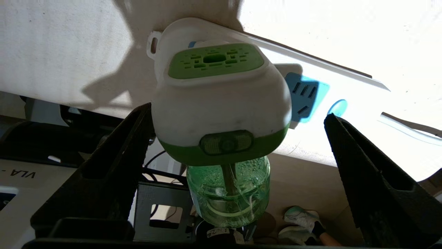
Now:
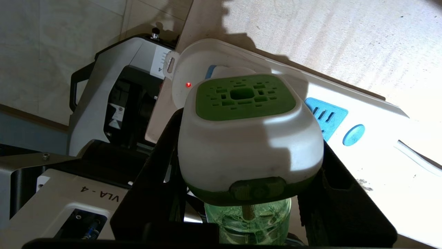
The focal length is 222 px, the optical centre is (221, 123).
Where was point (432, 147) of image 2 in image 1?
[307, 41]
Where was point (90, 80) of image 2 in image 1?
hidden
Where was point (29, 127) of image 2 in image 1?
out of view
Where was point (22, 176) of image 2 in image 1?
out of view
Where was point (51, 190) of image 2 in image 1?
out of view
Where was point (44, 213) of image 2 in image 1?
out of view
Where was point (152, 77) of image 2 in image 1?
hidden
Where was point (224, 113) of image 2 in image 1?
on the gripper
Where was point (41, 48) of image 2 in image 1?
out of view
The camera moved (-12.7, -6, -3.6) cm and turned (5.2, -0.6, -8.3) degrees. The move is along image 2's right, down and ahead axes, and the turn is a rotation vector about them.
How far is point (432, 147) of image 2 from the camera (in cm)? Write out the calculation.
Match in image 1: (307, 41)
Lens distortion: small
Corrected for the turn = (307, 41) rotated by (-5.2, 0.6, 8.3) degrees = (317, 76)
Disparity in x = 317 - 432 = -115 px
Pixels from centre = 317 - 221 = 96 px
Depth = (focal length * move right - pixels from centre * move ahead) / disparity = (222 * (-12.7) - 96 * (-3.6)) / (-115) = (-2819.4 - (-345.6)) / (-115) = -2473.8 / (-115) = 21.5 cm
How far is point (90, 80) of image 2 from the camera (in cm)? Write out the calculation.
Match in image 1: hidden, so can't triangulate
Depth by eye ~ 80.5 cm
